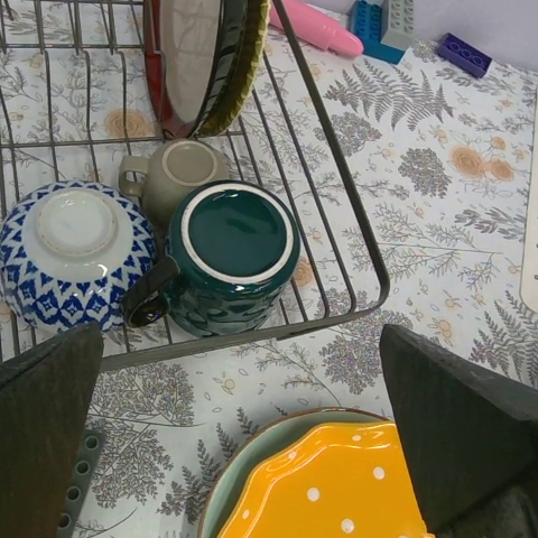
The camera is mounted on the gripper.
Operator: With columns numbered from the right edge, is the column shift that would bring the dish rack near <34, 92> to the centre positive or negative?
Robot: negative
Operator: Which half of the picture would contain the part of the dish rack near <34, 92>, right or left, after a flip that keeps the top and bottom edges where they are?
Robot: right
